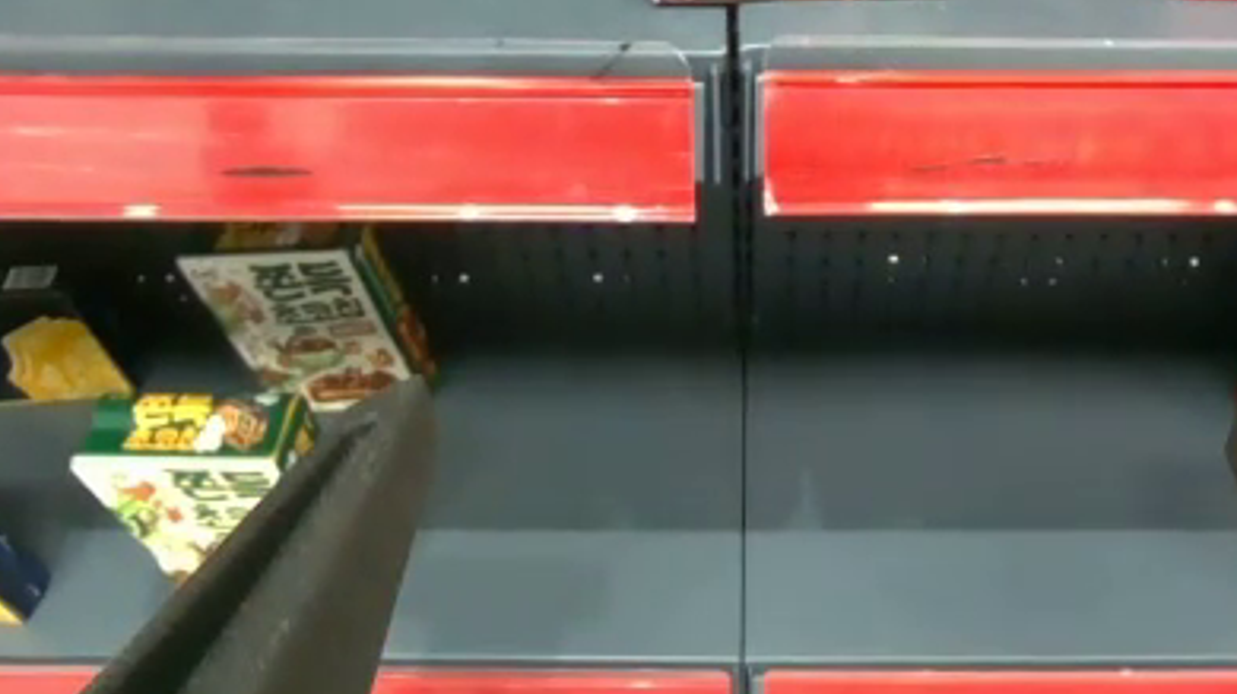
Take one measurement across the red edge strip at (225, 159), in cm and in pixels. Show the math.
Actual size ≈ 3.9 cm
Edge pixels: (225, 217), (227, 80)
Size in the image = √((227 - 225)² + (217 - 80)²) = 137 px
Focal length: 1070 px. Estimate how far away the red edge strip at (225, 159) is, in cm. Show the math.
Distance from the camera = focal length × actual size / size in the image = 1070 × 3.9 / 137 = 30.5 cm
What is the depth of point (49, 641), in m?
0.647
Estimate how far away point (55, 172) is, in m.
0.306
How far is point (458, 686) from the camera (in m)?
0.651
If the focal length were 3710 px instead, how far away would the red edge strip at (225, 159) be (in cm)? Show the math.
Distance from the camera = focal length × actual size / size in the image = 3710 × 3.9 / 137 = 105.6 cm
